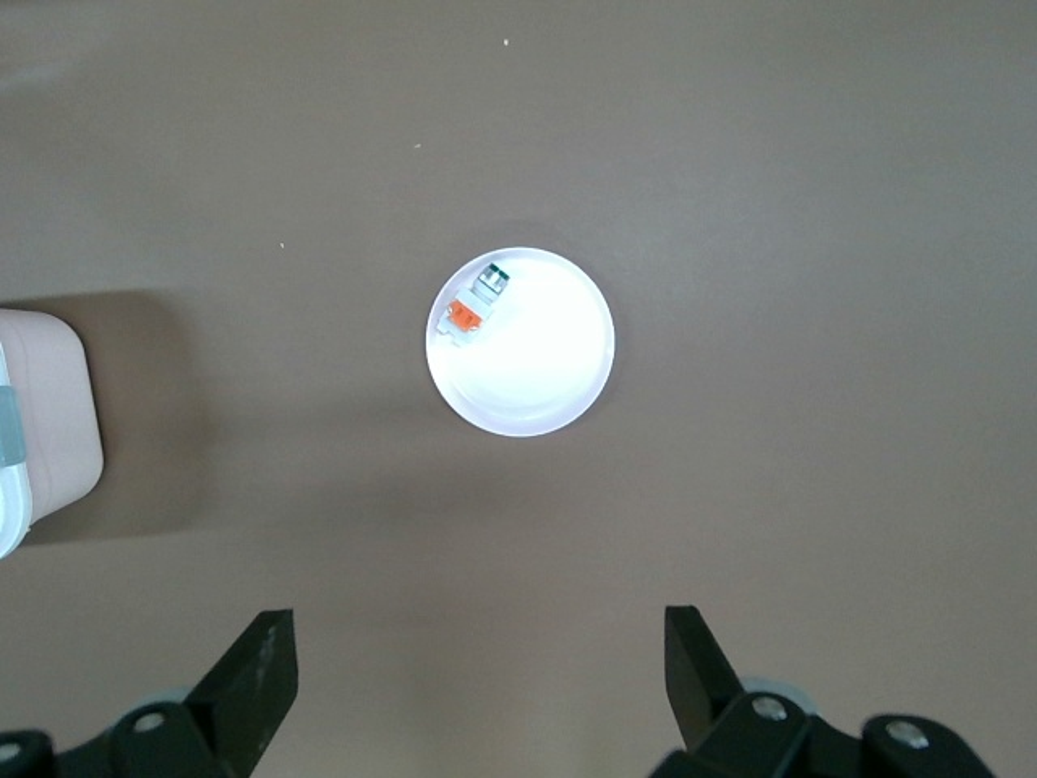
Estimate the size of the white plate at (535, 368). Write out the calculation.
Real span: about 18.2 cm
Edges: (520, 248), (520, 435)
Span in the image = 435 - 248 = 187 px
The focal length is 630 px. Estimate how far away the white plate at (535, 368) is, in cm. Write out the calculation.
Distance from the camera = focal length * real span / span in the image = 630 * 18.2 / 187 = 61.3 cm
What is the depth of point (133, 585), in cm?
67.2
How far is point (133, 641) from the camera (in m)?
0.679
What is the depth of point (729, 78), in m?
0.589
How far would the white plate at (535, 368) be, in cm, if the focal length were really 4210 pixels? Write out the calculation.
Distance from the camera = focal length * real span / span in the image = 4210 * 18.2 / 187 = 409.7 cm
